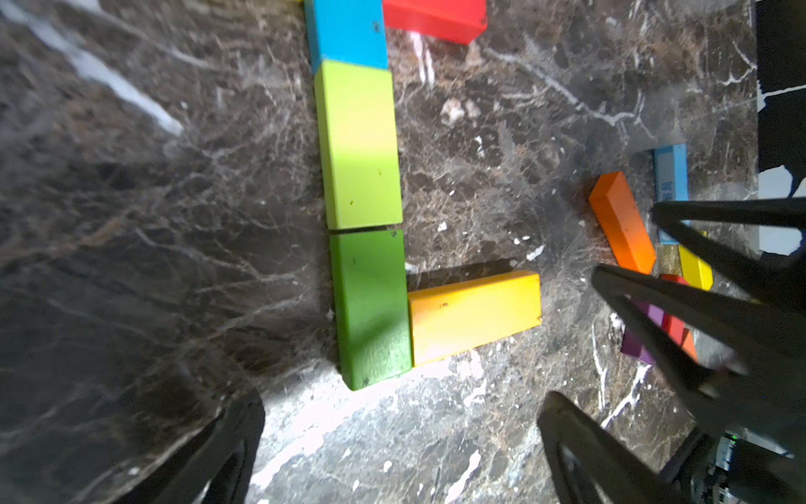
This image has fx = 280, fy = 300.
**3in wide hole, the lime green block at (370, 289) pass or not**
Yes

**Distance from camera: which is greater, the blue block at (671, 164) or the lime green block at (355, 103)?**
The blue block

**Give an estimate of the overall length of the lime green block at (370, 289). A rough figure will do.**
2in

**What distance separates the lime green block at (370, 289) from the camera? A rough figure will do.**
5in

